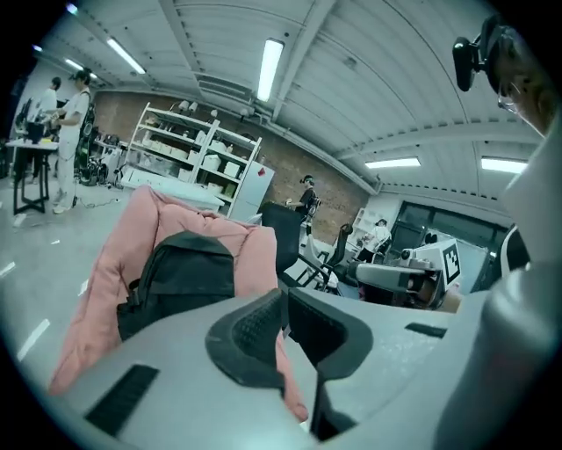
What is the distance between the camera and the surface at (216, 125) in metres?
2.25m
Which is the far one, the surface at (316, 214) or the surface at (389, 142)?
the surface at (316, 214)
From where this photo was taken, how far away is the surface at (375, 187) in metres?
3.88m
